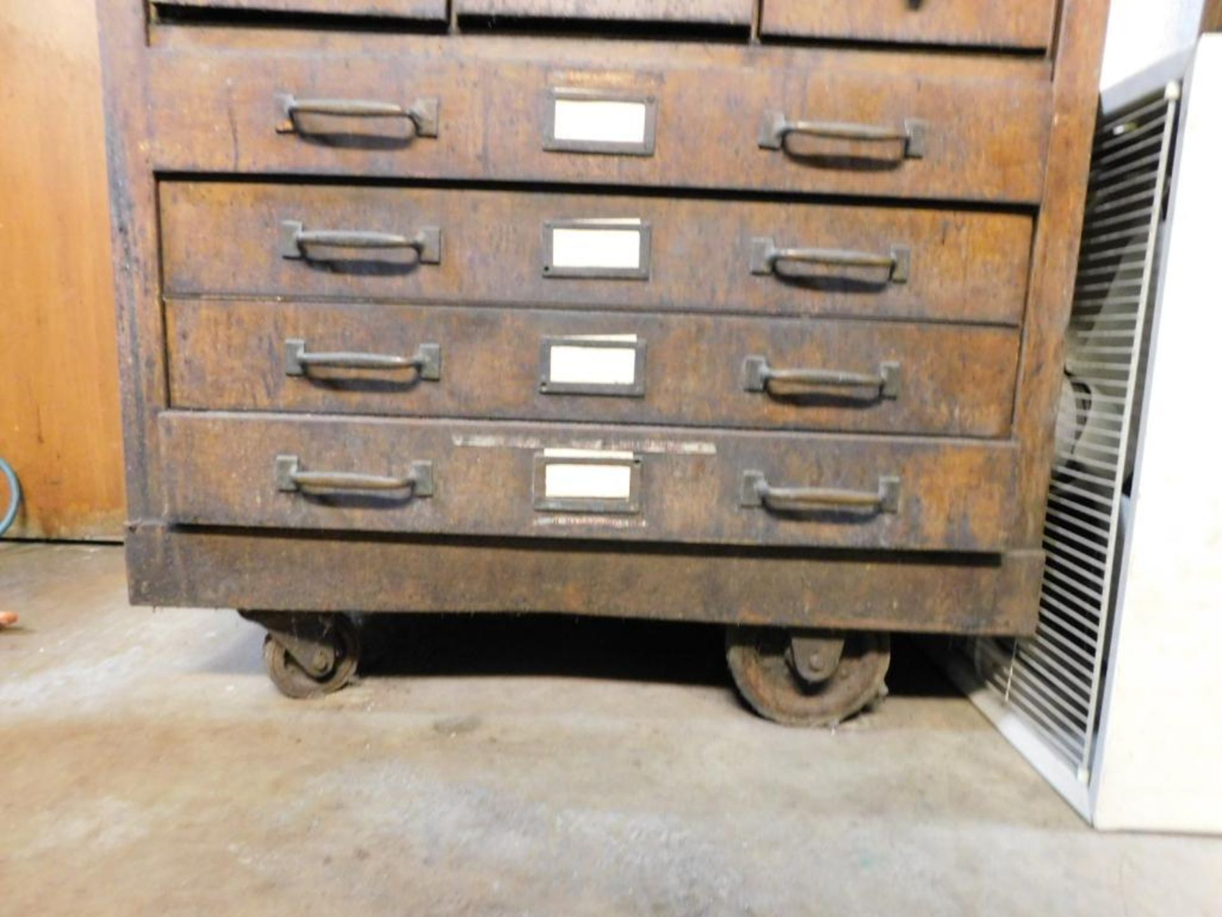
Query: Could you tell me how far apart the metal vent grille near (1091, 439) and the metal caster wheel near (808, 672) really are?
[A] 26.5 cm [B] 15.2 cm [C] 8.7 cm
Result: A
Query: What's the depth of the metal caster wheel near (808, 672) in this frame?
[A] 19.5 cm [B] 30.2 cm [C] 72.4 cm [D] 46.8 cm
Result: C
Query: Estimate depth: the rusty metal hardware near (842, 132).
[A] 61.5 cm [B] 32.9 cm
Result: A
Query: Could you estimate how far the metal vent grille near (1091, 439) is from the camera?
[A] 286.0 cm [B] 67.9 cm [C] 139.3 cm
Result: B
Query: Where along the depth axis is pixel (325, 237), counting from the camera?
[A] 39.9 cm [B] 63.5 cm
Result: B
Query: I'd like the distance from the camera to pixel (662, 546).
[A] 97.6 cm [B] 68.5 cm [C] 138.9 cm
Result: B
